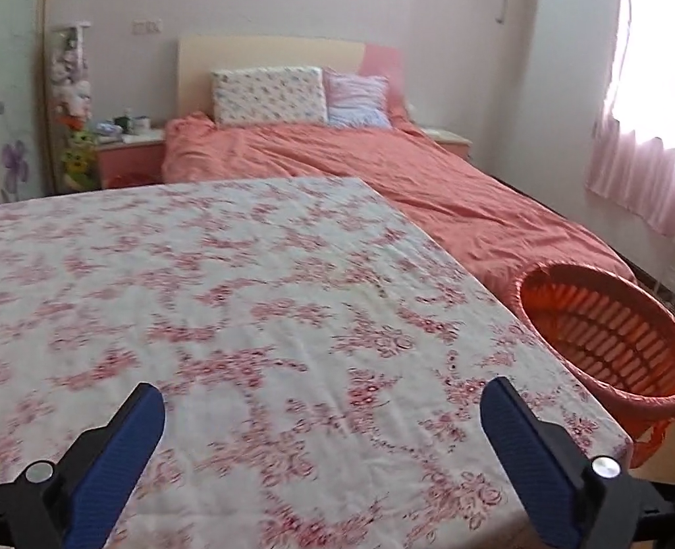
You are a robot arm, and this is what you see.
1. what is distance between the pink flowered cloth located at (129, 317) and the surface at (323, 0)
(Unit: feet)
About 8.6 feet.
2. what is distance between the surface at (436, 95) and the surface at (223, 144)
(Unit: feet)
About 6.0 feet.
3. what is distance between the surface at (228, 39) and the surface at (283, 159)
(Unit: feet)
About 3.6 feet.
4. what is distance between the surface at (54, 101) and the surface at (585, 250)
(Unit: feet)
About 8.9 feet.
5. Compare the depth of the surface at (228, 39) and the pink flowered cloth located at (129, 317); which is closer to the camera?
The pink flowered cloth located at (129, 317).
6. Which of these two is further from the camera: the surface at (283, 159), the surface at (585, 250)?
The surface at (283, 159).
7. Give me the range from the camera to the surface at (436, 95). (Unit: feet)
About 9.4 feet.
